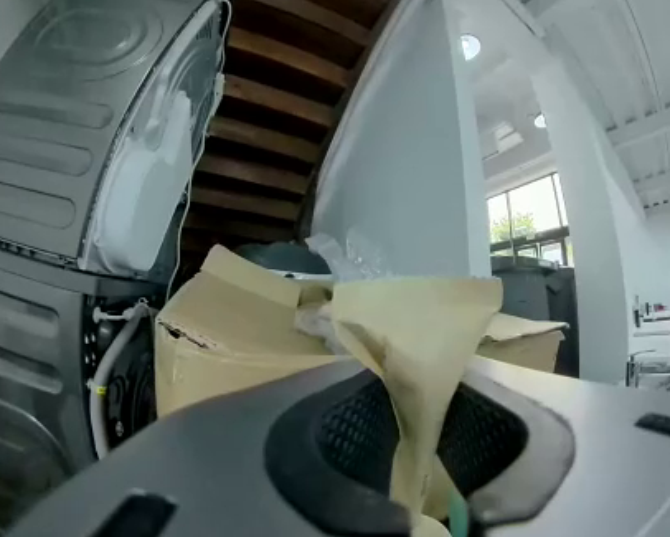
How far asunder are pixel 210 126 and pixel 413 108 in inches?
48.05

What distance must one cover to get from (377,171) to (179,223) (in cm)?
86.4

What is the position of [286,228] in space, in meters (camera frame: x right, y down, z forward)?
(-0.403, -0.317, 2.069)

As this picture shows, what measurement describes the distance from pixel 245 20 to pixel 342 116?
0.799 m

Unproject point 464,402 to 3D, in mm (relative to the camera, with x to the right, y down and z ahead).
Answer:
(42, 48, 74)

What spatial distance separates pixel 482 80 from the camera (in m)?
1.496

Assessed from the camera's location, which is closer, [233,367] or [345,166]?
[233,367]

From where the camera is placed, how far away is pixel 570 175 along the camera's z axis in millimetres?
868

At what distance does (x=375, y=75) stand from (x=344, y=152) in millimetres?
578

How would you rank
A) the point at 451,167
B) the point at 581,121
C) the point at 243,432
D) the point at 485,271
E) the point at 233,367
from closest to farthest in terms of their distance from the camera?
1. the point at 243,432
2. the point at 233,367
3. the point at 485,271
4. the point at 451,167
5. the point at 581,121

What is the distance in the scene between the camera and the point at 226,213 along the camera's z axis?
1.861 m

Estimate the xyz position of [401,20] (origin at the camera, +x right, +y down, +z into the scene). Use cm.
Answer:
(29.6, -143.4, 99.8)

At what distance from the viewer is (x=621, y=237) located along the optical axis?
665mm

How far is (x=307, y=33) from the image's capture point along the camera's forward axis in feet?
3.416

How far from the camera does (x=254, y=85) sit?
1.258 metres

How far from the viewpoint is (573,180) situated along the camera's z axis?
853 mm

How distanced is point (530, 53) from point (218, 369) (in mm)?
1970

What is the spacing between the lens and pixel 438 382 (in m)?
0.079

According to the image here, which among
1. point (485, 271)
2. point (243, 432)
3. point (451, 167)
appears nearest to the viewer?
point (243, 432)

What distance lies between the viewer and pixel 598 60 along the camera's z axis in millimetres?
793

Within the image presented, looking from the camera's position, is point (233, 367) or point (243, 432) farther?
point (233, 367)

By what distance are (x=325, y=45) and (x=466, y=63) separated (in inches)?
33.10
